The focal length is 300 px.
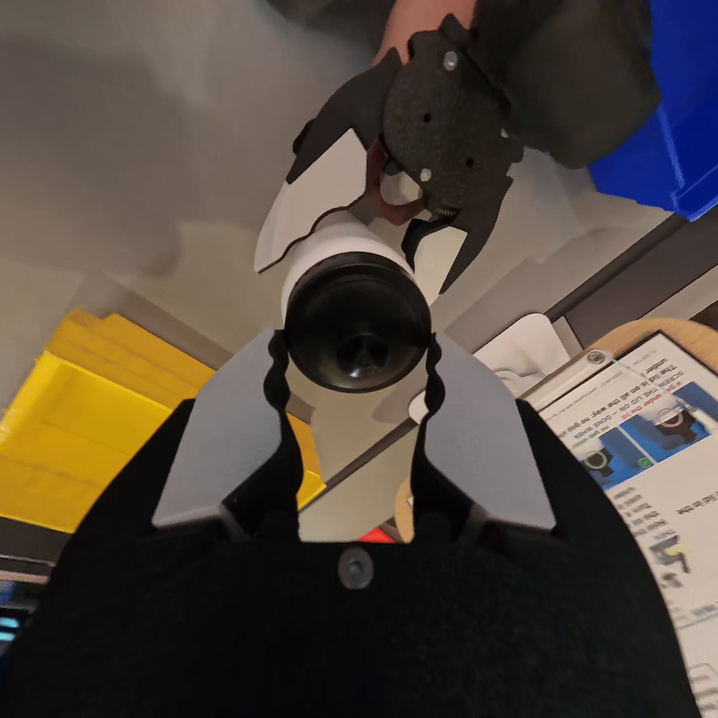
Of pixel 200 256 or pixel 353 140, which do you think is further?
pixel 200 256

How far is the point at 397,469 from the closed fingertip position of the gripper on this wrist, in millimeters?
427

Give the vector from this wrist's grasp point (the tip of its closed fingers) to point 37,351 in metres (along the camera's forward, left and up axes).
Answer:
(0.176, 0.340, -0.002)

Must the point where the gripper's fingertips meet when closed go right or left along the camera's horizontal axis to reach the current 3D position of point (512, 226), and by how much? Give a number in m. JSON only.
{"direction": "right", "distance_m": 0.168}

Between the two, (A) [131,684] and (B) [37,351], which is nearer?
(A) [131,684]

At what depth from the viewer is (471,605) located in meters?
0.045

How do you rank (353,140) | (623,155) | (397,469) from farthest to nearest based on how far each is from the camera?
(397,469)
(623,155)
(353,140)

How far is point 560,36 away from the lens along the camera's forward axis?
0.231ft

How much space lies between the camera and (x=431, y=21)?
0.147 metres

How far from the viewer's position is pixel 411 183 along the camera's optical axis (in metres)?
0.175

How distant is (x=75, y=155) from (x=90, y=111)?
3.6 centimetres

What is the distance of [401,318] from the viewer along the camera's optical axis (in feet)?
0.413

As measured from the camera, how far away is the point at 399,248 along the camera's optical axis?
1.061 ft

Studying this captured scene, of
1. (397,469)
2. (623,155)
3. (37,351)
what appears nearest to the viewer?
(623,155)

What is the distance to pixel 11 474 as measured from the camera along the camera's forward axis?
312 mm

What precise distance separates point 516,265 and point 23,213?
481 mm

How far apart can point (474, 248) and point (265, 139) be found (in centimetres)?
20.7

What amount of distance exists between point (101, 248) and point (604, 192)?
50.1cm

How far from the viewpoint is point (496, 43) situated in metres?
0.094

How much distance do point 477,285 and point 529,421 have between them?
0.311m

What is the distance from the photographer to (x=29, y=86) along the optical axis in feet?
0.722

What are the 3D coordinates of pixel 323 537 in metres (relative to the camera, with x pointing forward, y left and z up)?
(0.590, 0.070, -0.350)

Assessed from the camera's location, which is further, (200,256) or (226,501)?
(200,256)

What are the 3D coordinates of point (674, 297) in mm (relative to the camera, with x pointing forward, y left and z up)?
(412, -431, 85)

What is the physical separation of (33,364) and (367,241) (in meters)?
0.406

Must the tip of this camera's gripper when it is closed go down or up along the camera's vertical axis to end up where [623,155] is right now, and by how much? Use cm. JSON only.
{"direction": "up", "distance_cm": 16.2}

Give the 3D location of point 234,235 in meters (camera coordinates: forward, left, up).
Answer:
(0.292, 0.120, 0.120)
